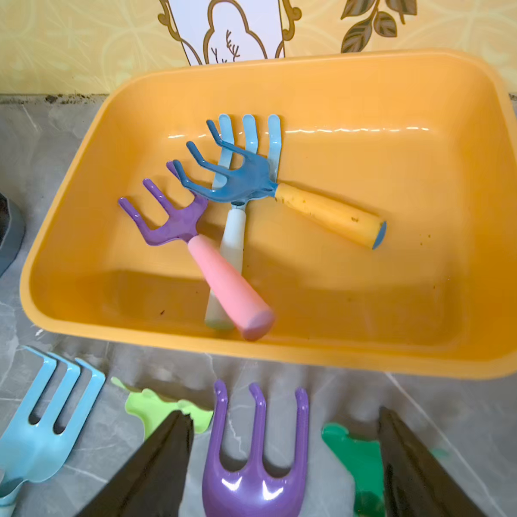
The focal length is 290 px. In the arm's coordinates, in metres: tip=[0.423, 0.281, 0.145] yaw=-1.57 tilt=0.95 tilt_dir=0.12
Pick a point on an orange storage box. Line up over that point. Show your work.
Orange storage box: at (436, 224)
Where the gripper would land: (304, 423)
Gap right in the image ≈ 0.122 m
Gap up in the image ≈ 0.147 m
Image right, in the arm's axes = (cos(yaw), sin(yaw)) = (cos(-1.57), sin(-1.57)) = (0.001, -1.000)
Image up, in the arm's axes = (-sin(yaw), cos(yaw)) = (1.000, 0.001)
Move = gap right × image right + gap up × image up = 0.122 × (0.001, -1.000) + 0.147 × (1.000, 0.001) = (0.147, -0.122) m
New position = tip + move = (0.423, 0.281) + (0.147, -0.122) = (0.570, 0.159) m
Distance to move = √(0.147² + (-0.122)²) = 0.191 m
Already lined up (within 0.02 m)? 0.191 ≥ 0.02, so no
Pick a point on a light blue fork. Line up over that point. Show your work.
Light blue fork: at (247, 134)
Where the gripper would land: (304, 423)
Gap right in the image ≈ -0.049 m
Gap up in the image ≈ 0.254 m
Image right, in the arm's axes = (cos(yaw), sin(yaw)) = (cos(-1.57), sin(-1.57)) = (0.001, -1.000)
Image up, in the arm's axes = (-sin(yaw), cos(yaw)) = (1.000, 0.001)
Move = gap right × image right + gap up × image up = -0.049 × (0.001, -1.000) + 0.254 × (1.000, 0.001) = (0.254, 0.049) m
New position = tip + move = (0.423, 0.281) + (0.254, 0.049) = (0.677, 0.330) m
Distance to move = √(0.254² + 0.049²) = 0.259 m
Already lined up (within 0.02 m)? 0.259 ≥ 0.02, so no
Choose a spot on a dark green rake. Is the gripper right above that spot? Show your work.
Dark green rake: at (351, 451)
Where the gripper would land: (304, 423)
Gap right in the image ≈ 0.032 m
Gap up in the image ≈ -0.016 m
Image right, in the arm's axes = (cos(yaw), sin(yaw)) = (cos(-1.57), sin(-1.57)) = (0.001, -1.000)
Image up, in the arm's axes = (-sin(yaw), cos(yaw)) = (1.000, 0.001)
Move = gap right × image right + gap up × image up = 0.032 × (0.001, -1.000) + (-0.016) × (1.000, 0.001) = (-0.016, -0.032) m
New position = tip + move = (0.423, 0.281) + (-0.016, -0.032) = (0.407, 0.249) m
Distance to move = √((-0.016)² + (-0.032)²) = 0.036 m
Lined up (within 0.02 m)? 0.036 ≥ 0.02, so no
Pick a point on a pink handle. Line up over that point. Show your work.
Pink handle: at (230, 286)
Where the gripper would land: (304, 423)
Gap right in the image ≈ -0.044 m
Gap up in the image ≈ 0.078 m
Image right, in the arm's axes = (cos(yaw), sin(yaw)) = (cos(-1.57), sin(-1.57)) = (0.001, -1.000)
Image up, in the arm's axes = (-sin(yaw), cos(yaw)) = (1.000, 0.001)
Move = gap right × image right + gap up × image up = -0.044 × (0.001, -1.000) + 0.078 × (1.000, 0.001) = (0.078, 0.044) m
New position = tip + move = (0.423, 0.281) + (0.078, 0.044) = (0.501, 0.325) m
Distance to move = √(0.078² + 0.044²) = 0.090 m
Already lined up (within 0.02 m)? 0.090 ≥ 0.02, so no
